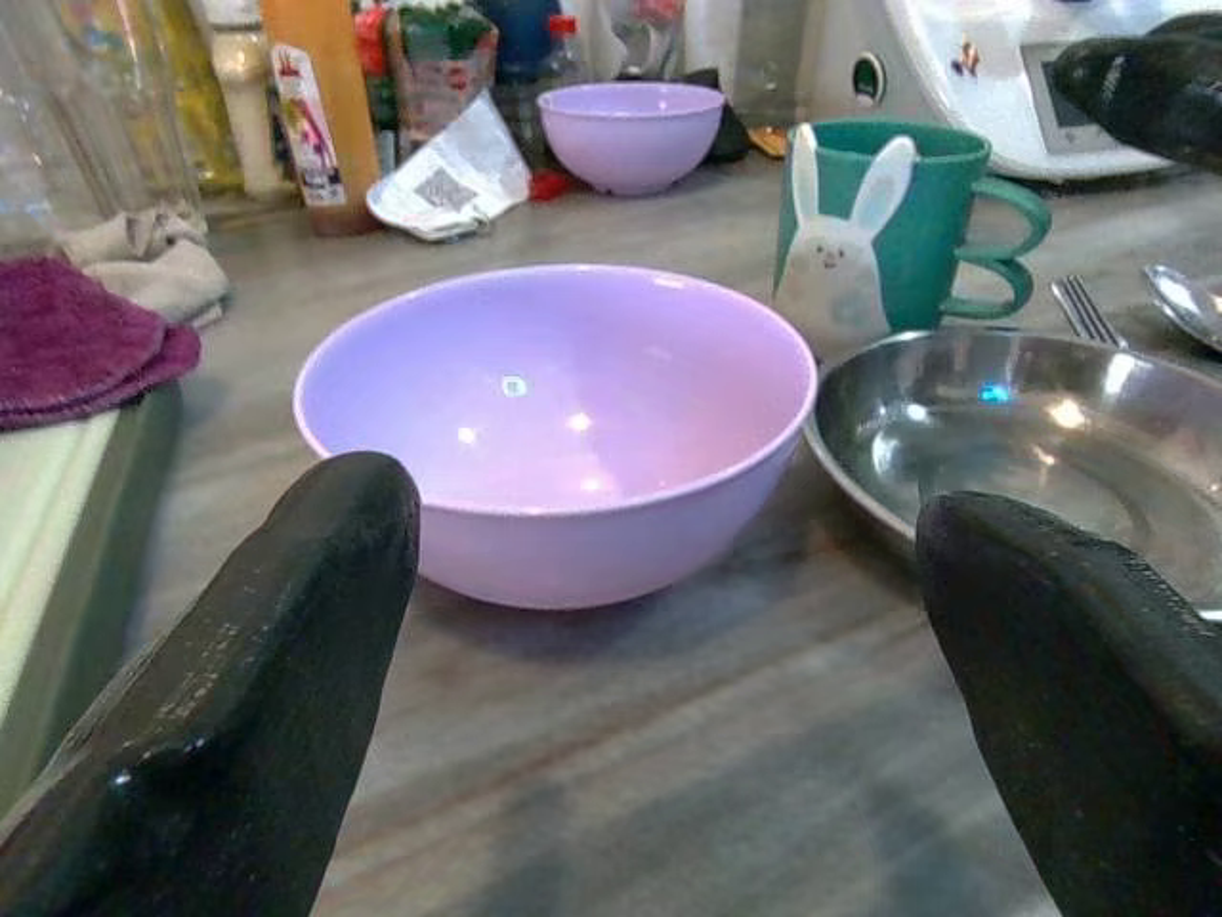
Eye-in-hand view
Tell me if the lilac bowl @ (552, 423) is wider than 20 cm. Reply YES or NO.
NO
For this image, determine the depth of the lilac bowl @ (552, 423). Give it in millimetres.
270 mm
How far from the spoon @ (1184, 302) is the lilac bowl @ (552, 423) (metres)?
0.300 m
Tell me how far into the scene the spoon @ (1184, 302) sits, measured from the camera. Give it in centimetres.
35.5 cm
